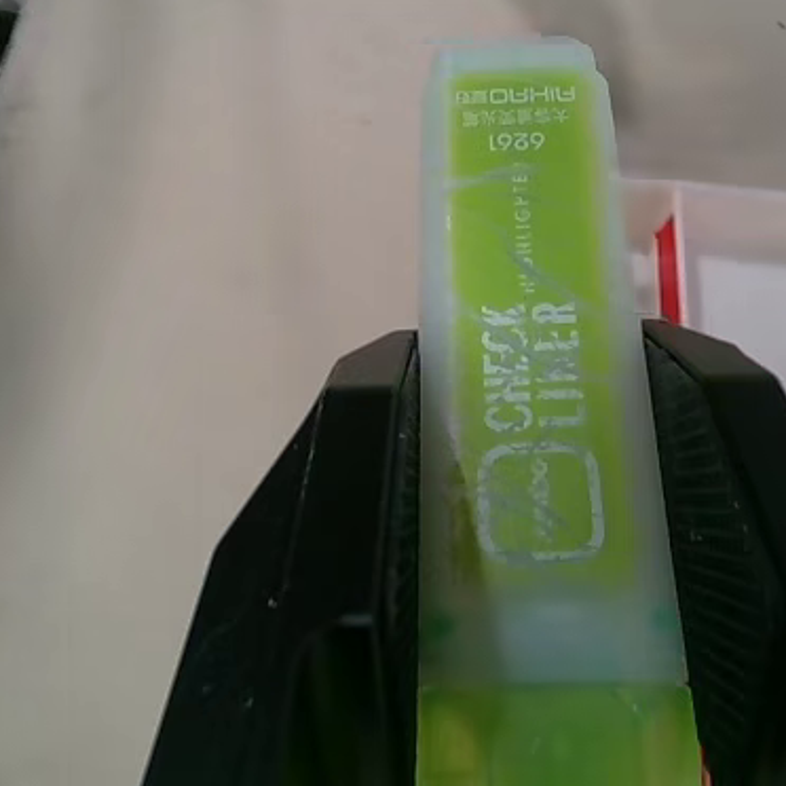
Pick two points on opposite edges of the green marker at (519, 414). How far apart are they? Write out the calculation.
Actual size ~ 2.3 cm
Opposite edges: (423, 414), (649, 414)
Apparent size = 649 - 423 = 226 px
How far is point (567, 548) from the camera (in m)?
0.08
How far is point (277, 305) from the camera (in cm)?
15.6
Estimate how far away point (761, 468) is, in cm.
6.7
